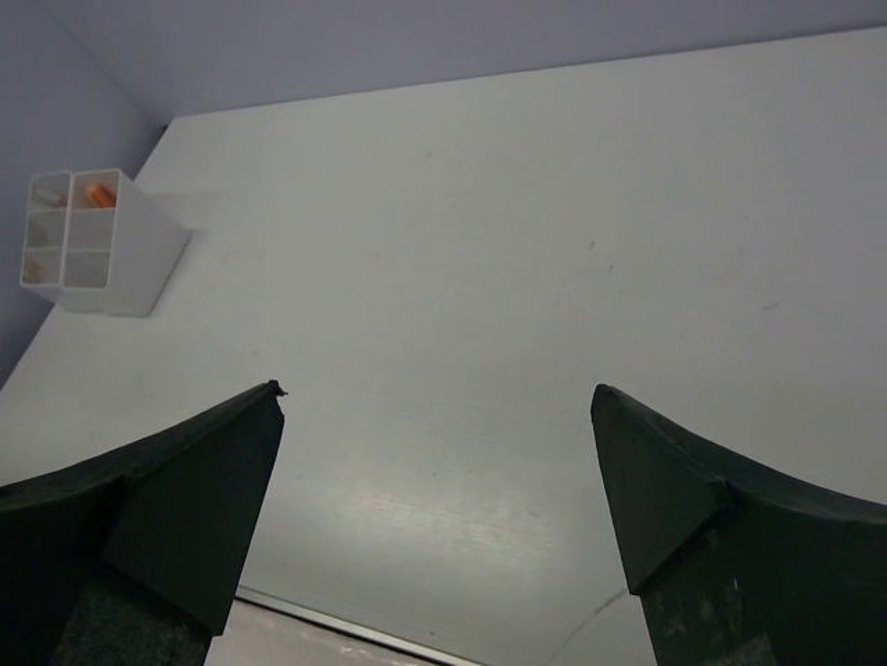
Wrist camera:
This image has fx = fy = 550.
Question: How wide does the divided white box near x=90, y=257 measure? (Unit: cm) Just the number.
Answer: 22.5

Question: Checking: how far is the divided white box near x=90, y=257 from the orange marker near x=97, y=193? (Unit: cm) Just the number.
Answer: 8.8

